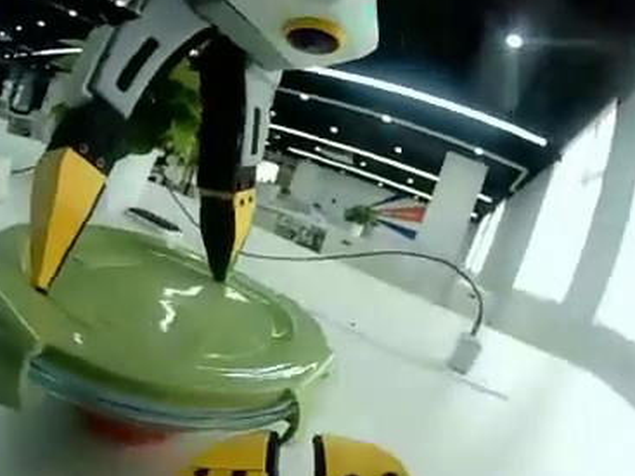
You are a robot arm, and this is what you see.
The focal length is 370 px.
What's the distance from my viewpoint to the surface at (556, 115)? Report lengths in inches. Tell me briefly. 135.4 inches.
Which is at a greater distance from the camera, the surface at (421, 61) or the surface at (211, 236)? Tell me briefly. The farther one is the surface at (421, 61).
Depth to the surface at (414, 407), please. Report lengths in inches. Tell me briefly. Roughly 11.6 inches.
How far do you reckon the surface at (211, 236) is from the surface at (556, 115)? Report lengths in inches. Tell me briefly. Approximately 178.7 inches.
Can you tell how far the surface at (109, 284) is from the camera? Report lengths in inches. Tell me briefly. Estimated at 5.5 inches.
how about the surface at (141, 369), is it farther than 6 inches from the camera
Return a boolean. false
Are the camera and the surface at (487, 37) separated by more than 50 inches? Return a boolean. true
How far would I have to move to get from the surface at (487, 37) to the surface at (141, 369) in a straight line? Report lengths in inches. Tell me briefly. Close to 148.4 inches.
